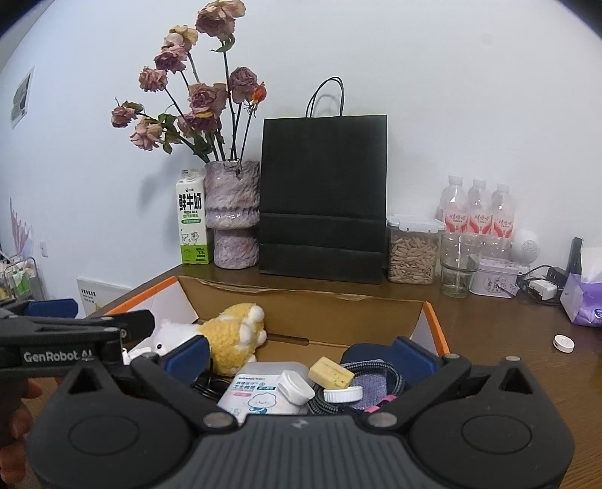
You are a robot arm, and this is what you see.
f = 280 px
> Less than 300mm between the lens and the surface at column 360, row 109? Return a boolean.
false
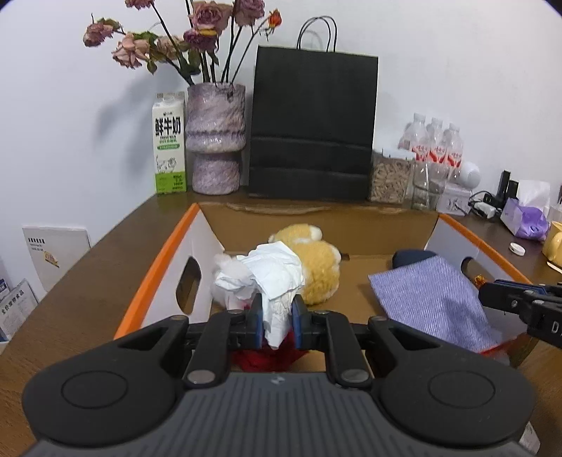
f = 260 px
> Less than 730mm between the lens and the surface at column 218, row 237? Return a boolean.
true
